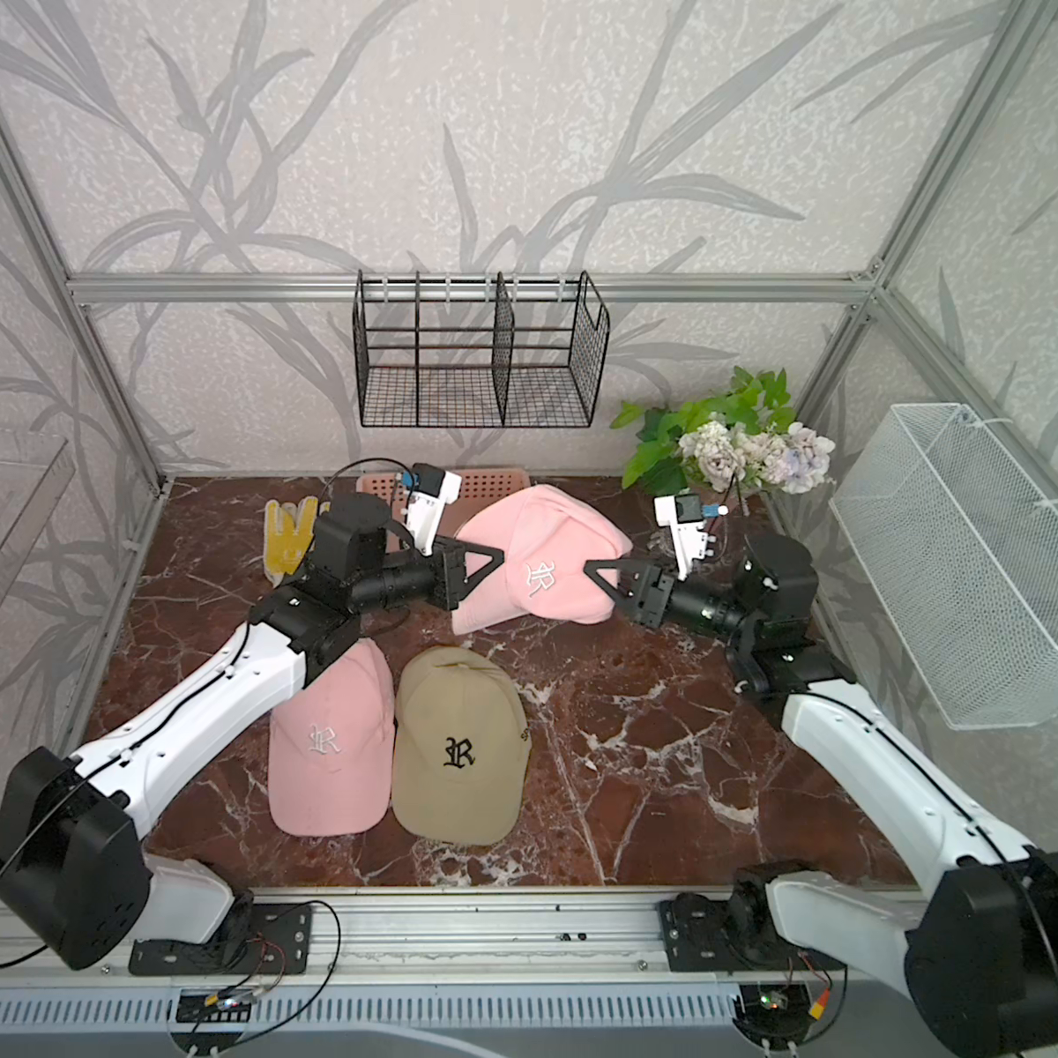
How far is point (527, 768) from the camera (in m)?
0.875
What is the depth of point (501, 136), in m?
0.830
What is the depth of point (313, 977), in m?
0.725
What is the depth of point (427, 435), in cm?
121.8
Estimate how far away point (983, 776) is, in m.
0.805
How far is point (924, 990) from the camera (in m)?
0.438
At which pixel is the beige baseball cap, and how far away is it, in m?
(462, 747), 0.831 m
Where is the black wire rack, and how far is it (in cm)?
(428, 352), 105.8 cm
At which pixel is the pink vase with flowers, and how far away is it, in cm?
(732, 449), 85.2 cm
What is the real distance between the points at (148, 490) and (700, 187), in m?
1.059
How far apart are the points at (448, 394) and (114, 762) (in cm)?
78.2
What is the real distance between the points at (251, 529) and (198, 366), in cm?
28.9
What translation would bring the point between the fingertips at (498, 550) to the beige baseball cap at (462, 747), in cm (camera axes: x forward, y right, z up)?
9.9, -3.7, -25.5
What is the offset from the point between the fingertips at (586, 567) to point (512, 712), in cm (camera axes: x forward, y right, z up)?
10.8, -7.3, -19.9
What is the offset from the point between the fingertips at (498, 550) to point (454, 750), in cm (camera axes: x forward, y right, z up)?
9.5, -4.7, -25.8
